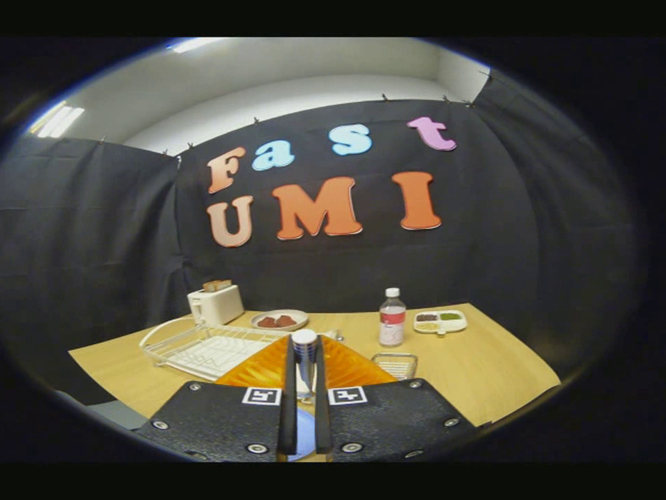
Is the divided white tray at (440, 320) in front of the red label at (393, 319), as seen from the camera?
No
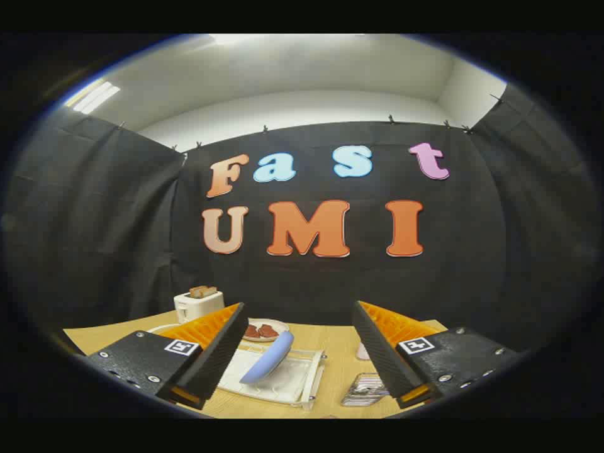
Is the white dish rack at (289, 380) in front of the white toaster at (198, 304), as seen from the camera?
Yes
